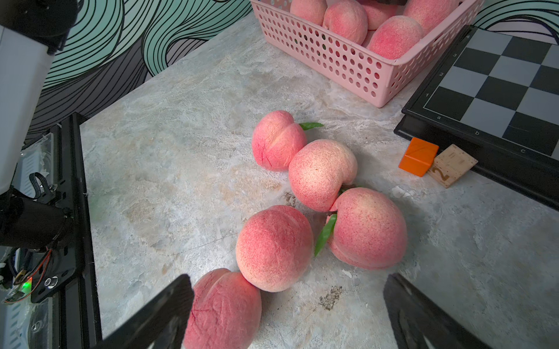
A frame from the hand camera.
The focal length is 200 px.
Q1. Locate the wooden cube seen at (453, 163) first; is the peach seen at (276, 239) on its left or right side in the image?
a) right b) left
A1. b

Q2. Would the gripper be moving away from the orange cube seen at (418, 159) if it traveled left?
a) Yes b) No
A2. a

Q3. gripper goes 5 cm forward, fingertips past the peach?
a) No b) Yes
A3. a

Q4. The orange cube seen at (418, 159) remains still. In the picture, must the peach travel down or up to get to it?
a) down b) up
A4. b

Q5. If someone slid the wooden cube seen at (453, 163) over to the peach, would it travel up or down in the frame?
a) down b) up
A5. a

